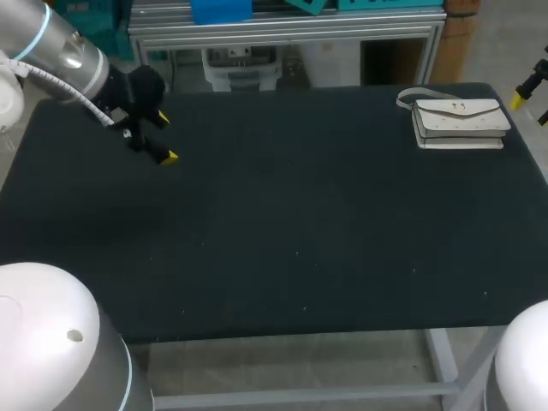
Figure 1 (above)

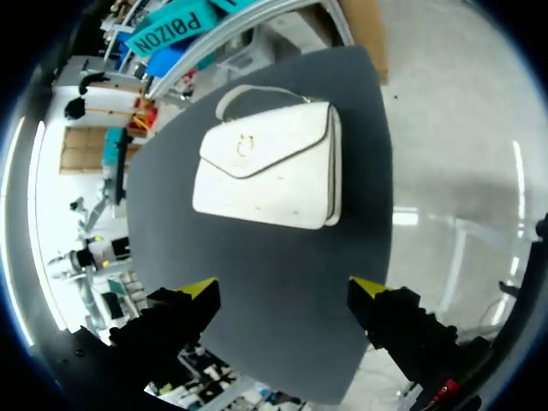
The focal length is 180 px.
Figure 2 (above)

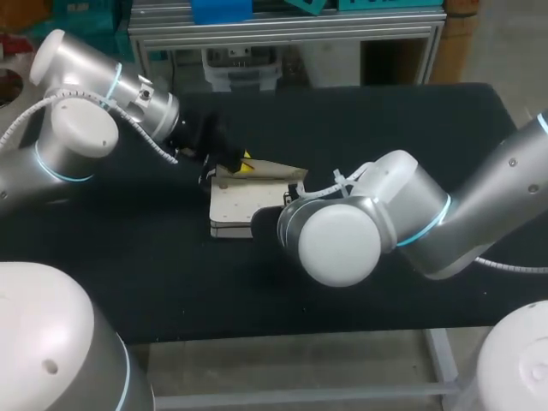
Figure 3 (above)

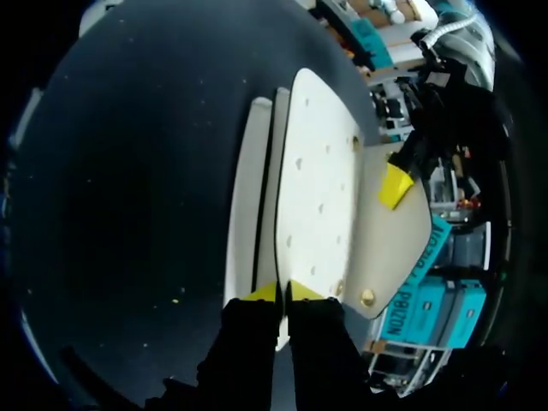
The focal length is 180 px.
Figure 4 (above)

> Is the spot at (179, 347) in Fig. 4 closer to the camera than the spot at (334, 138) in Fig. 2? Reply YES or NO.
YES
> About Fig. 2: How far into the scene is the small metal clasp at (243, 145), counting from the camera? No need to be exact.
0.20 metres
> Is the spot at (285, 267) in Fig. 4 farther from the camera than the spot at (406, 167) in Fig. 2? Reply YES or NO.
NO
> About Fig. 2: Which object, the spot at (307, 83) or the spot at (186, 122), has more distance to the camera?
the spot at (186, 122)
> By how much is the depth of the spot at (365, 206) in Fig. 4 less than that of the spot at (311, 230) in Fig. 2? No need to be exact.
0.05 metres
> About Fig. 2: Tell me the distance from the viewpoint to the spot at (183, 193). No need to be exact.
0.38 metres
